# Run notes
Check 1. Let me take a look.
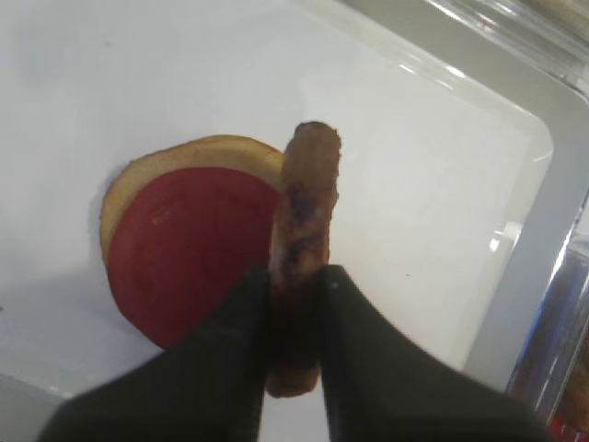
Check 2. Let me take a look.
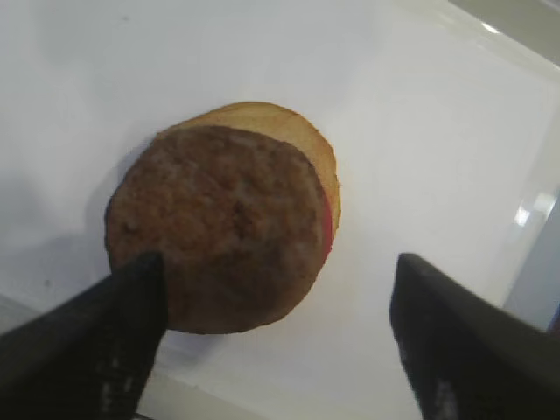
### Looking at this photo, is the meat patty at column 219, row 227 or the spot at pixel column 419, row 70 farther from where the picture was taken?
spot at pixel column 419, row 70

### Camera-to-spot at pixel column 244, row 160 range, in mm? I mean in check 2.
171

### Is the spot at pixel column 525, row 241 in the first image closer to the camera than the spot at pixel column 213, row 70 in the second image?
Nope

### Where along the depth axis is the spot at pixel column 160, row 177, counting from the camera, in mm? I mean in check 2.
168

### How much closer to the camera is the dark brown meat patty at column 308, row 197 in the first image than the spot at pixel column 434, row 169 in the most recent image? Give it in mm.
117

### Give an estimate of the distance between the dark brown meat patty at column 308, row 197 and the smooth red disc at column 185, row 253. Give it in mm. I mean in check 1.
98

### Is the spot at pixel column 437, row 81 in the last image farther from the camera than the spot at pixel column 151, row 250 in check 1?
Yep

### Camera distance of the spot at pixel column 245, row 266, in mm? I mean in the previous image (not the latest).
191

